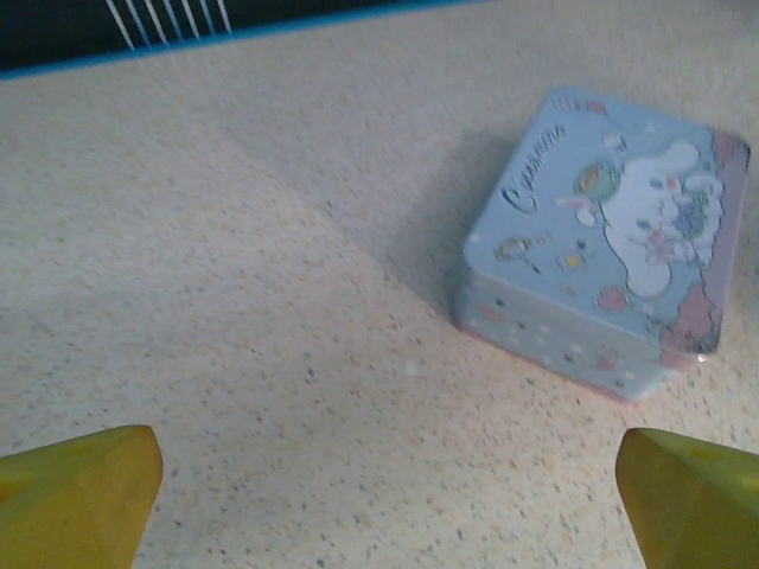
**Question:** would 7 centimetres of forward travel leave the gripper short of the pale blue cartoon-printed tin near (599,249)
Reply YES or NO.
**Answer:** YES.

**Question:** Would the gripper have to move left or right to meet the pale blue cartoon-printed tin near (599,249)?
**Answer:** Right.

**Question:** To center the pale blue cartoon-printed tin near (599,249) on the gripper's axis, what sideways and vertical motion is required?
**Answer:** Right by 11.3 centimetres and down by 2.2 centimetres.

